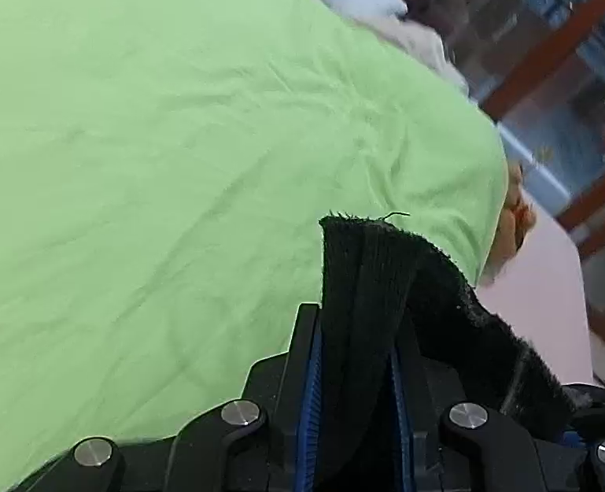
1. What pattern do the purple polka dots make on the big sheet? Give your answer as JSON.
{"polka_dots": false, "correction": "The big sheet is plain light green, with no purple polka dots."}
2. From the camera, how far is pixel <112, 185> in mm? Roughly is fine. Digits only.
280
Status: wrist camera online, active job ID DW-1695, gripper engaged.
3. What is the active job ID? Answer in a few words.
DW-1695
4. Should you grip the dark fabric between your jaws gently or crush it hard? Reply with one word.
Gently
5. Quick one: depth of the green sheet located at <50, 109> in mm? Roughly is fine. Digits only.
278
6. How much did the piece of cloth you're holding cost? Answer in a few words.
Can't tell from the photo.
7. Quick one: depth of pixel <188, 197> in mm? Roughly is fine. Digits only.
308
